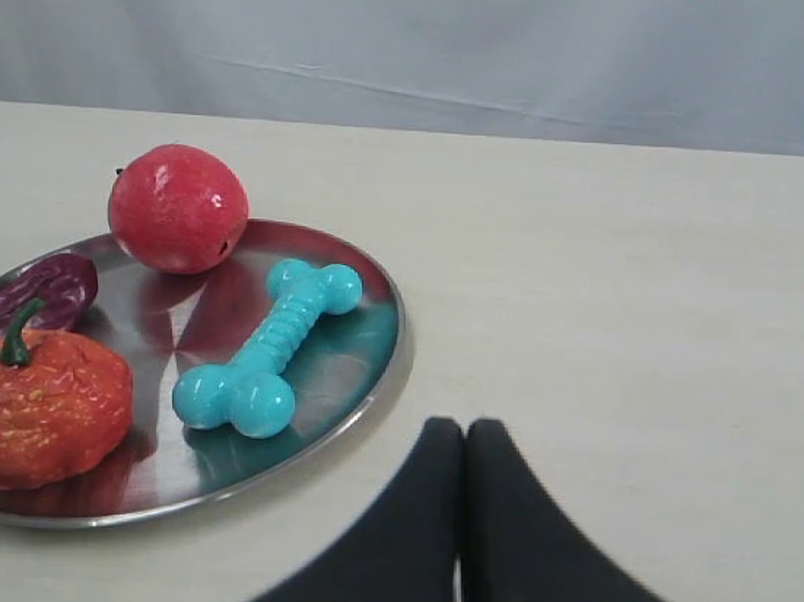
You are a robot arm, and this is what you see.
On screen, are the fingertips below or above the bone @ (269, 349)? below
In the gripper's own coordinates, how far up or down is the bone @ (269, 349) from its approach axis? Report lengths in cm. down: 9.0
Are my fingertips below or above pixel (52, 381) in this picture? below
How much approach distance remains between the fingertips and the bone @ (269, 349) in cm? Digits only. 24.8
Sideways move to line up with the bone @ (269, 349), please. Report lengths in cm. left: 9.4
